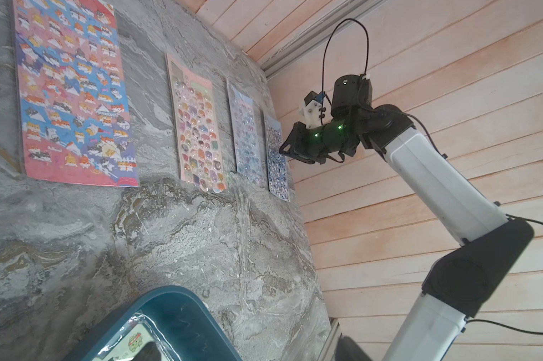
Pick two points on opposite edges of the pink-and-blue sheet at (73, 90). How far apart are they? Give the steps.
Real size ≈ 9.9 cm
Edge pixels: (19, 95), (124, 87)
Size in pixels = sqrt((124 - 19)^2 + (95 - 87)^2) = 105 px
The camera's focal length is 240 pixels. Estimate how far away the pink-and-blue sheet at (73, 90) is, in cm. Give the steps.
Depth = focal length * real size / size in pixels = 240 * 9.9 / 105 = 22.6 cm
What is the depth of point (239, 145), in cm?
46.0
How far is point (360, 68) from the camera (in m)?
0.60
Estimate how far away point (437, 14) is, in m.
0.52
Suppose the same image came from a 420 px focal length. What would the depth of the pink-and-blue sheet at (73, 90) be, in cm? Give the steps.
Depth = focal length * real size / size in pixels = 420 * 9.9 / 105 = 39.6 cm
